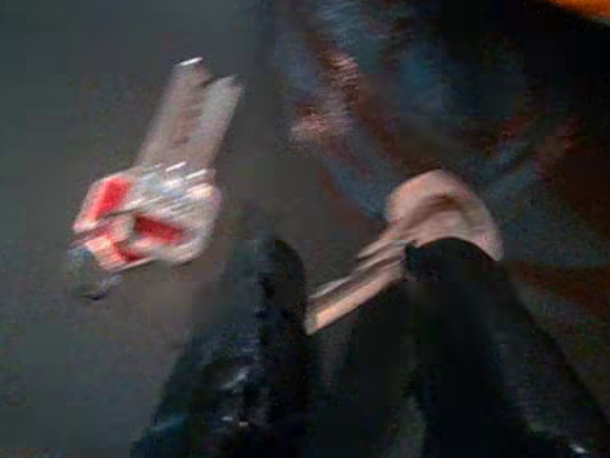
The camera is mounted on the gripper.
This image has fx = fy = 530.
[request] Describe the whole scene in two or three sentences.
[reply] This is a dark, blurry view down at a grey surface, with black gripper fingers coming in from the bottom. On the left is a pale object with red patches and a long, light-coloured part, and to the right is a pinkish-tan object with a rounded end and a narrow part. A dark bluish, shiny area fills much of the top, with some orange in the upper right corner.
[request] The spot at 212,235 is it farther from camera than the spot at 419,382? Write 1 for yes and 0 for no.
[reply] 1
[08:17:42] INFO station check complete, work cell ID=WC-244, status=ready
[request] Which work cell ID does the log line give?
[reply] The work cell ID is WC-244.
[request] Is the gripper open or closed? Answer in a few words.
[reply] It is open.
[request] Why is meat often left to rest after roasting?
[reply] Resting lets the juices settle back into the meat so that less runs out when it is cut.
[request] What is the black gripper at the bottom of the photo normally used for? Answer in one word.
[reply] Grasping
